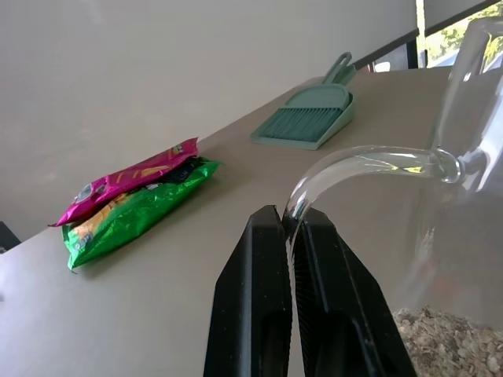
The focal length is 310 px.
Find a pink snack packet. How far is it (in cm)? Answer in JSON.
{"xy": [129, 179], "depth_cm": 38.7}
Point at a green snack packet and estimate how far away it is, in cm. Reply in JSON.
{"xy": [137, 210], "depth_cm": 33.8}
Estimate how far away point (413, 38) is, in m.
1.133
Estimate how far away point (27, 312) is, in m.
0.286
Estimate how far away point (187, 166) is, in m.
0.388
